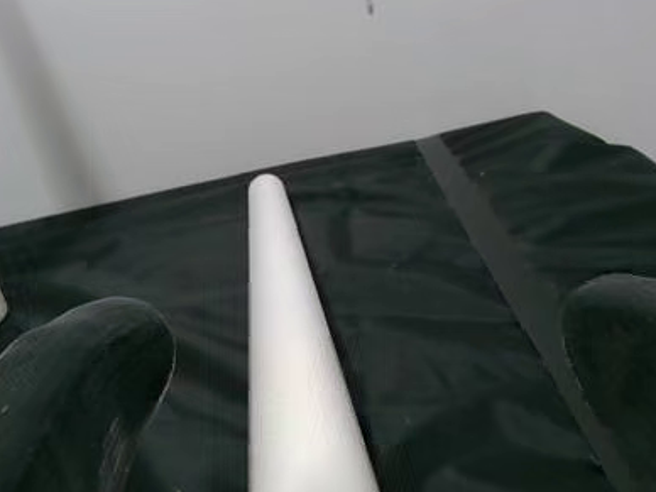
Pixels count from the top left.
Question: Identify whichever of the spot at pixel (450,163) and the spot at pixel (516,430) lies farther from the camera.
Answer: The spot at pixel (450,163).

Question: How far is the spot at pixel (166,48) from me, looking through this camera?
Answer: 20.9 inches.

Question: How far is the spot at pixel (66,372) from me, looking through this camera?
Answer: 2.9 inches.

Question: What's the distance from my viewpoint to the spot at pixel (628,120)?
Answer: 21.0 inches.

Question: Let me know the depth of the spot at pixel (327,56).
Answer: 20.8 inches.

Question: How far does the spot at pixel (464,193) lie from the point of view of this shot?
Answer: 18.4 inches.

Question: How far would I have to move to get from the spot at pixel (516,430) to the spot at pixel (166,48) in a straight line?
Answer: 16.0 inches.

